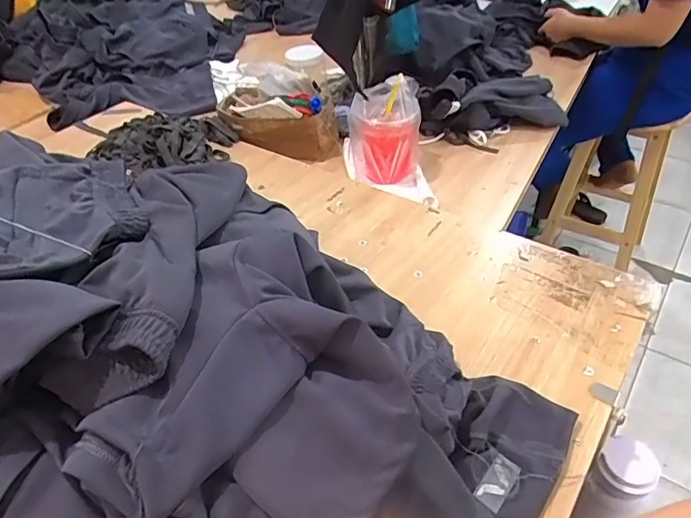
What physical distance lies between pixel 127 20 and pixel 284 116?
83.2 cm

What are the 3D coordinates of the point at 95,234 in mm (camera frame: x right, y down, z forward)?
(-211, -21, 423)

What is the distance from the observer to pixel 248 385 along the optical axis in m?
0.37

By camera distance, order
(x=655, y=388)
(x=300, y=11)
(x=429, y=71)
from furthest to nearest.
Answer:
(x=300, y=11) > (x=655, y=388) > (x=429, y=71)

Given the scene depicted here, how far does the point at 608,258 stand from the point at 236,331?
1735mm

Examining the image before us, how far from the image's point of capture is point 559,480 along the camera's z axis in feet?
1.54

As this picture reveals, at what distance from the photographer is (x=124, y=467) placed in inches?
12.82

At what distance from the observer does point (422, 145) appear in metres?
1.02

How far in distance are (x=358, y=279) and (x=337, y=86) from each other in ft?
2.66

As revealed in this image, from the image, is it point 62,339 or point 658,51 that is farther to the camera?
point 658,51

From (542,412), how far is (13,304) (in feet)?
1.60

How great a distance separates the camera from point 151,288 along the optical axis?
0.38m

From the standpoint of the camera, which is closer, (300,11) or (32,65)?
(32,65)

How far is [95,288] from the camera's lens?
39.5 centimetres

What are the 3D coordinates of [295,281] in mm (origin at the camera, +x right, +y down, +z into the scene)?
(-43, 19, 423)

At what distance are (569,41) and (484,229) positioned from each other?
2.536 ft

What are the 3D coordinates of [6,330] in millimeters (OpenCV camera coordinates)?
(-223, 47, 329)

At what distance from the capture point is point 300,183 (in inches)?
35.00

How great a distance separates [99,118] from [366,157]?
635 mm

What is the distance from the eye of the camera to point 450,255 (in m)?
0.72

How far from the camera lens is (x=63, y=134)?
1124 millimetres

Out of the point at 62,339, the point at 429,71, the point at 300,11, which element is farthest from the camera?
the point at 300,11

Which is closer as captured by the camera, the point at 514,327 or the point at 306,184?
the point at 514,327
